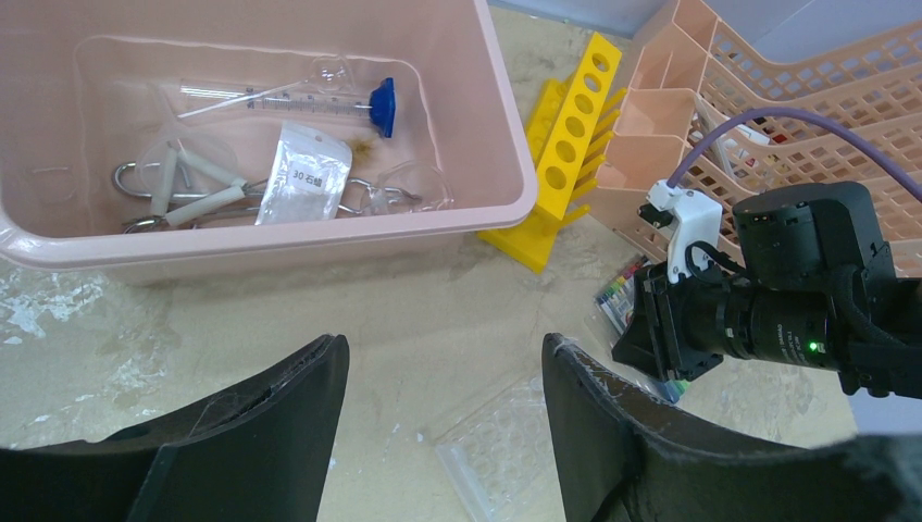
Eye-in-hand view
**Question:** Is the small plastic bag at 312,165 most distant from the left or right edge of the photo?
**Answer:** right

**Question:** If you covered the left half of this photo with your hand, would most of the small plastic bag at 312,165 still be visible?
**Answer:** no

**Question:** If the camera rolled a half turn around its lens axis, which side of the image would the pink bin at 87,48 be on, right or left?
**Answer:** right

